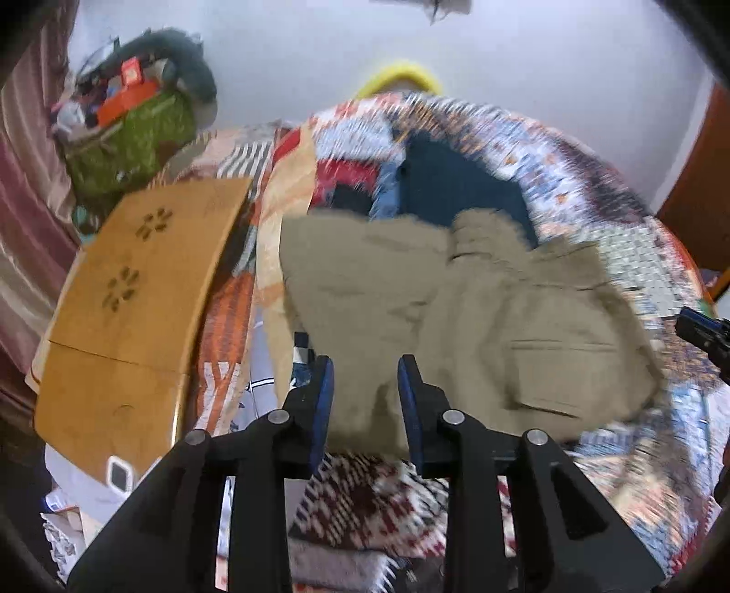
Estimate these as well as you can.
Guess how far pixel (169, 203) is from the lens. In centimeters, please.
Roughly 39.3 cm from the viewpoint.
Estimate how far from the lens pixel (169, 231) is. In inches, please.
Its depth is about 13.9 in.
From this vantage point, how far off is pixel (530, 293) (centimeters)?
Approximately 19.0 cm.
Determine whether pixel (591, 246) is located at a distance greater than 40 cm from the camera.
nope
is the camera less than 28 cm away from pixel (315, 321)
yep
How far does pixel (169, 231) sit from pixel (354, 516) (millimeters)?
Somewhere around 442 mm.
